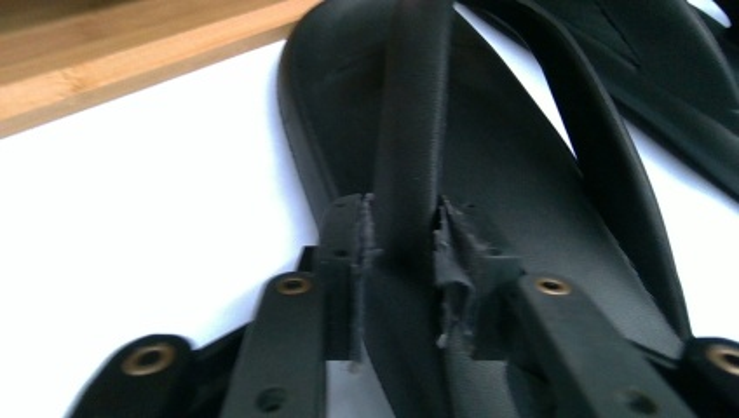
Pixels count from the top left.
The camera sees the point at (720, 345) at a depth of 62 millimeters.
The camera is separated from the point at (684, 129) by 203 millimeters.
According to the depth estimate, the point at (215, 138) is 173 millimeters from the camera.
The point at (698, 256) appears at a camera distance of 171 millimeters.
